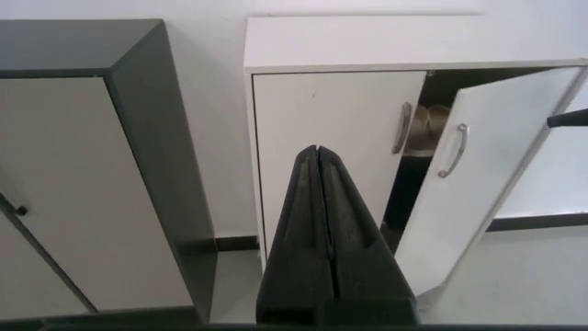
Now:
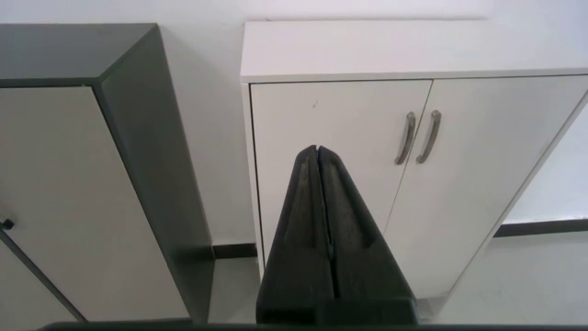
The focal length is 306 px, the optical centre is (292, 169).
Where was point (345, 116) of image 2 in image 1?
[344, 107]
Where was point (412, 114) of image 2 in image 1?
[407, 104]
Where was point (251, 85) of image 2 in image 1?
[253, 75]
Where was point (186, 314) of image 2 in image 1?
[191, 303]
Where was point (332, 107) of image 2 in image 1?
[330, 98]
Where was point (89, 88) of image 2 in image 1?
[101, 79]
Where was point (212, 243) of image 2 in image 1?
[215, 235]
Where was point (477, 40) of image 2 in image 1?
[471, 35]
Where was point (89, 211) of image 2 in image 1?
[98, 199]
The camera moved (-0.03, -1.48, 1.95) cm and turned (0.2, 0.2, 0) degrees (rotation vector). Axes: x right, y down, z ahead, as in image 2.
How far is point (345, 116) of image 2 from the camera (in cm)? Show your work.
Same point in image 1: (344, 107)
Lens distortion: small
Without the rotation = (344, 107) rotated by (-0.2, -0.2, 0) degrees = (343, 108)
Parallax in y = 108 - 116 = -8 px, too small to triangulate
Depth by eye ≈ 39.8 cm
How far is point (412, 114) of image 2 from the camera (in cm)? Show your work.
Same point in image 1: (407, 104)
Lens distortion: small
Without the rotation = (407, 104) rotated by (-0.2, -0.2, 0) degrees = (406, 105)
Parallax in y = 105 - 114 = -9 px, too small to triangulate
Depth by eye ≈ 40.6 cm
